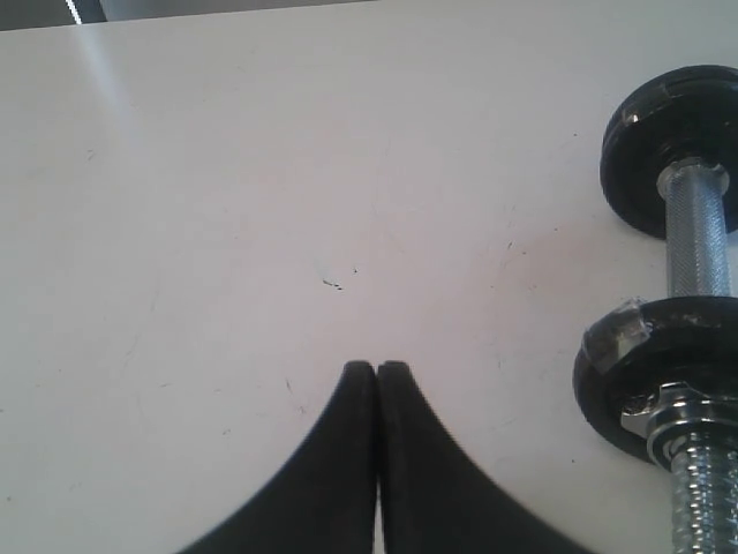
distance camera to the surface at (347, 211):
37 centimeters
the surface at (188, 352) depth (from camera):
29 centimeters
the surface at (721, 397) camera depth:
19 centimeters
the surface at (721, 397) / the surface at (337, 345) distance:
16 centimeters
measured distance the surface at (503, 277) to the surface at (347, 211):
11 centimeters
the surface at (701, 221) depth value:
27 centimeters
